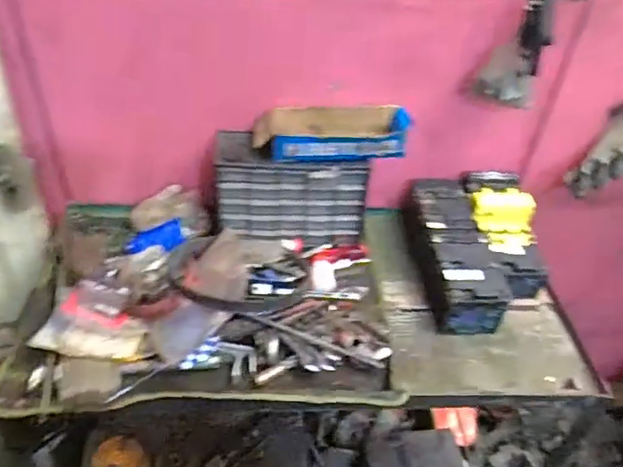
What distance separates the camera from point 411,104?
110.8cm

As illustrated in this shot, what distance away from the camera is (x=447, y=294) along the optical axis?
99.6cm

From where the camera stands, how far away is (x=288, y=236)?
1.135 metres

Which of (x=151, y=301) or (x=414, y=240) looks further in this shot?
(x=414, y=240)

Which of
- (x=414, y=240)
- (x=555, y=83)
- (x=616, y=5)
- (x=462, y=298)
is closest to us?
(x=462, y=298)

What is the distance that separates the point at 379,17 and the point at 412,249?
0.474 meters

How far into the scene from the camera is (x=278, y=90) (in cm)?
106.9

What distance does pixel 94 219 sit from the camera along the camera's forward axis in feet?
3.829

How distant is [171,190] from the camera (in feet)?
3.788

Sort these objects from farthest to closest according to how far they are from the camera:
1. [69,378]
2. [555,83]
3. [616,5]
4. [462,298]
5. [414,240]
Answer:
[616,5] → [414,240] → [555,83] → [462,298] → [69,378]

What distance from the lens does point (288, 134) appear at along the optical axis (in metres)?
1.057

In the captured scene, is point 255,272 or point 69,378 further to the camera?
point 255,272

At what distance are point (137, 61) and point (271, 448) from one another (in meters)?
0.842

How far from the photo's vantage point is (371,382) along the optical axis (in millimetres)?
949

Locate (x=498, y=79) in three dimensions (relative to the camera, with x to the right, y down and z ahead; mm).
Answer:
(337, -277, 1031)

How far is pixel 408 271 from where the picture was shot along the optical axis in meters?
1.188

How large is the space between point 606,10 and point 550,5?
1.882 feet

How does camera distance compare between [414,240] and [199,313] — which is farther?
[414,240]

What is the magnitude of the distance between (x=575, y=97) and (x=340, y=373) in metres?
1.049

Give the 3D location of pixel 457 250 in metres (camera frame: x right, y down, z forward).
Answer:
(0.278, 0.033, 1.089)

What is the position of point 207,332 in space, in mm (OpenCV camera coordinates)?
(-166, 158, 900)

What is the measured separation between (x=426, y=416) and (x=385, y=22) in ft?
3.658

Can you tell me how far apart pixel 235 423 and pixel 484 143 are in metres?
0.804
